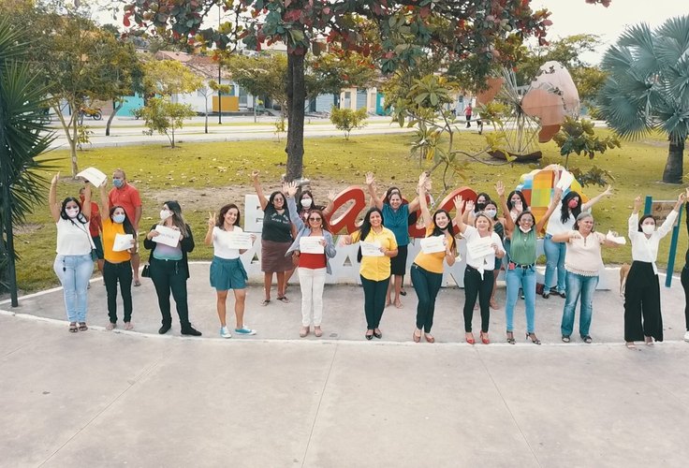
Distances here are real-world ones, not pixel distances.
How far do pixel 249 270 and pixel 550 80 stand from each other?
15.6m

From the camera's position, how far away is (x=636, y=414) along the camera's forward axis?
5363mm

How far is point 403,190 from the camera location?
57.2ft

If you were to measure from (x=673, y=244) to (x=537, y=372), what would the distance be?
4.32 m

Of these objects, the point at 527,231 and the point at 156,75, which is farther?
the point at 156,75

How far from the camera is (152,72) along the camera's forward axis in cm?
3291

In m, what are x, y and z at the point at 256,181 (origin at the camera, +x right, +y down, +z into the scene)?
(-1.09, -0.66, 7.66)

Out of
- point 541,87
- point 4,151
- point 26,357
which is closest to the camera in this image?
point 26,357

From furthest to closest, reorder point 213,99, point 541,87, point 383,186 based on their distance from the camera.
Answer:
point 213,99 → point 541,87 → point 383,186

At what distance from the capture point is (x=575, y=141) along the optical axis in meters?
12.9

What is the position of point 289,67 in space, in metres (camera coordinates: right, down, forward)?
(-0.97, -2.95, 10.98)

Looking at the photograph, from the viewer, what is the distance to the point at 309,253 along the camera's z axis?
6.91 metres

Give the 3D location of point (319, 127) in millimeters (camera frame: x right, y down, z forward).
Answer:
(-1631, -6986, 40625)

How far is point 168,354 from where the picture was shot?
645cm

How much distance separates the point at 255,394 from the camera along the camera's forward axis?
5.57 meters

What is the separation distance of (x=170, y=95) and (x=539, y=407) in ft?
98.5

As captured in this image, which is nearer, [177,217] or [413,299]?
[177,217]

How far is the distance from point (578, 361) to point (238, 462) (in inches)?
149

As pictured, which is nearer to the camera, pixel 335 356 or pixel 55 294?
pixel 335 356

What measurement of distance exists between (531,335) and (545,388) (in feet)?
4.13

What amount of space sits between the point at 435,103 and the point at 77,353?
200 inches

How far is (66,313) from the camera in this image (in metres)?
7.25

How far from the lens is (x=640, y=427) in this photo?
5141 mm
